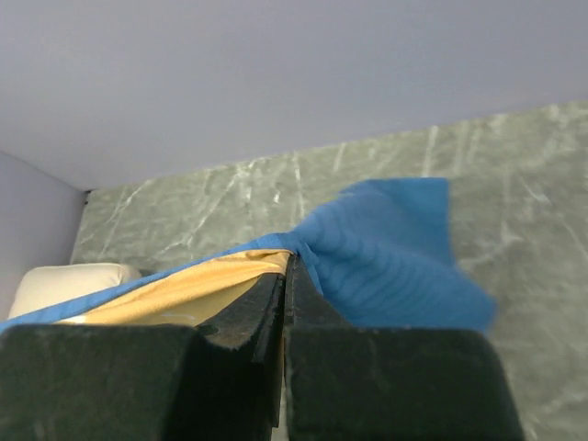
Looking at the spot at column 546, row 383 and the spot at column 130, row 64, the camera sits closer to the spot at column 546, row 383.
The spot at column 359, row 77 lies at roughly 48.9cm from the camera.
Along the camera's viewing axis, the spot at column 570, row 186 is 47.0cm out.
